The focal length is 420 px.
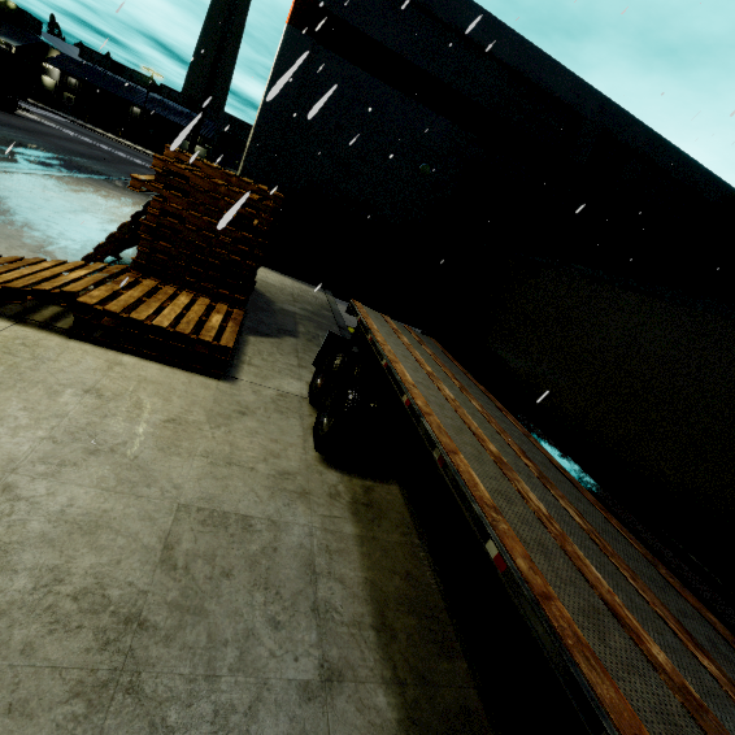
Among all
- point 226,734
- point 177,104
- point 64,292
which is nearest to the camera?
point 226,734

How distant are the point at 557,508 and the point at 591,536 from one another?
0.32m

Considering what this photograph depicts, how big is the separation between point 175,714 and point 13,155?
22002mm

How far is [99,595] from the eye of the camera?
2.87 meters

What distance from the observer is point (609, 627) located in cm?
232

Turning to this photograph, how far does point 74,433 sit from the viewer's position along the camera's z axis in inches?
161

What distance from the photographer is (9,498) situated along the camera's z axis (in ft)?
10.6

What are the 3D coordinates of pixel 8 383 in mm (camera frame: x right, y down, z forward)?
(-3587, 153, 4346)

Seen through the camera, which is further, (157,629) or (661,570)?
(661,570)

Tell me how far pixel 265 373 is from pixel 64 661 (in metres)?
4.75

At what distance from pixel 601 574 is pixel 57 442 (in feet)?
15.0

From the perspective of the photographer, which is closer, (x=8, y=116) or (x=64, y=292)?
(x=64, y=292)

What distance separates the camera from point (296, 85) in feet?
43.8

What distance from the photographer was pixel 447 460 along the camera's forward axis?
3.30m

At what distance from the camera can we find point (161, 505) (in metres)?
3.72

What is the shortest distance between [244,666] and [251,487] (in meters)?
1.75

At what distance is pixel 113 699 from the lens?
7.93 ft

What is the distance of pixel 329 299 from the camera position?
14.6m

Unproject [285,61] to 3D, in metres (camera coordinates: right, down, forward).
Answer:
(-2.62, -9.85, 13.03)

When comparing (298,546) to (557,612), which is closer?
(557,612)

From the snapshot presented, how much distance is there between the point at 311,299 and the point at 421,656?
11358mm

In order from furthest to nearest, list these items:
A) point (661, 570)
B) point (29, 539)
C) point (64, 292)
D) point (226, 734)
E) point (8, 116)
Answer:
point (8, 116)
point (64, 292)
point (661, 570)
point (29, 539)
point (226, 734)

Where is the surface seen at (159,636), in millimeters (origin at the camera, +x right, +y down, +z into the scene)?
(-1310, 1701, 2780)
